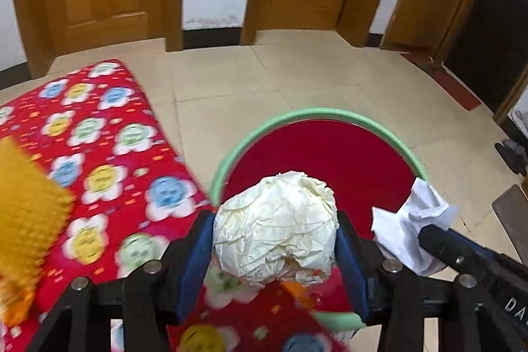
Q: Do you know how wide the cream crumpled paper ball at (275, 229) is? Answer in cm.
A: about 5.2 cm
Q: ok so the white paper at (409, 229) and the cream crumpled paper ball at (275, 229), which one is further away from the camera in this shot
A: the white paper
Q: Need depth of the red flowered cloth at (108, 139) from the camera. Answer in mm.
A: about 207 mm
